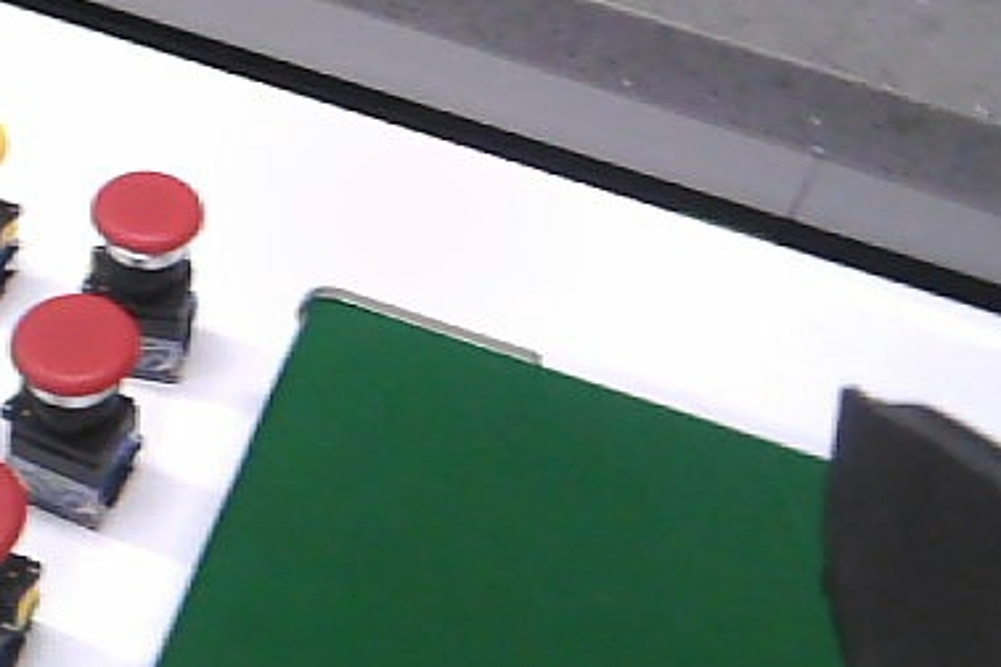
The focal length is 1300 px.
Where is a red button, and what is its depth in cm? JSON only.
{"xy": [146, 213], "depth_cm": 43.7}
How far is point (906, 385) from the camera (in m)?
0.546
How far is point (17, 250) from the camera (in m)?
0.493
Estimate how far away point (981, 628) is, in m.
0.092
